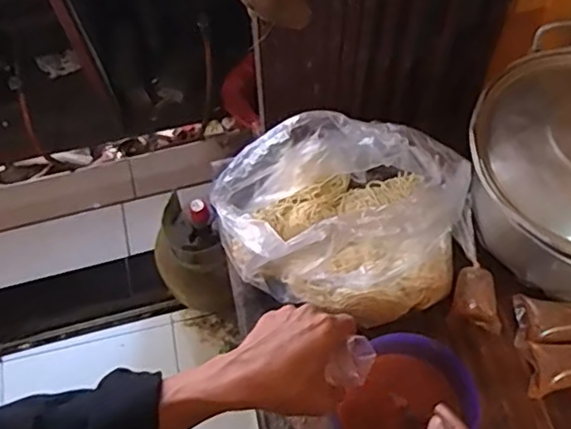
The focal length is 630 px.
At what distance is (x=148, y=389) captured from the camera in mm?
446

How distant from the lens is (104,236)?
168.9 centimetres

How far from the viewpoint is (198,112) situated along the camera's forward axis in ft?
6.368

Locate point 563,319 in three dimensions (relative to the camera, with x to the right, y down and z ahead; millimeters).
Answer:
(291, 109, 655)

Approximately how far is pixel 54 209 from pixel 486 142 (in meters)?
1.604

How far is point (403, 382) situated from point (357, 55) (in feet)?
1.561

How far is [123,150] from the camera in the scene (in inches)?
84.85

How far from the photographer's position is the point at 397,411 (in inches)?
22.87

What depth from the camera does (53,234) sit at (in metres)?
1.684

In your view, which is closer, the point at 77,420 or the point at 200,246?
the point at 77,420

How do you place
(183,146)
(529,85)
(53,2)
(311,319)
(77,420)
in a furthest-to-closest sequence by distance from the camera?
(183,146)
(53,2)
(529,85)
(311,319)
(77,420)

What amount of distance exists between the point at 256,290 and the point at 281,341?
0.213 meters

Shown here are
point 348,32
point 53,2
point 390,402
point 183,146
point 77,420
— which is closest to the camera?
point 77,420

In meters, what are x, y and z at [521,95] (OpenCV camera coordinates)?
(0.247, -0.125, 0.649)

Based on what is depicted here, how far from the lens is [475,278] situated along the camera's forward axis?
66.9cm

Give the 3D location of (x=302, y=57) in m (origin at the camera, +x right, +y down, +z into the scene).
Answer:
(0.024, -0.214, 0.853)

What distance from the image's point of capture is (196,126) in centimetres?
203.4

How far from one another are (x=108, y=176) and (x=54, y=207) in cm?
19.1

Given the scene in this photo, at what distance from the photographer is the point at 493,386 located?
648 mm

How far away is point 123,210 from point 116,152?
526 mm

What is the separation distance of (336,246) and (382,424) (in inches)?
6.98

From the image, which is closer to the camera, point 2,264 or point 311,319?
point 311,319

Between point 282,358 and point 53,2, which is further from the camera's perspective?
point 53,2
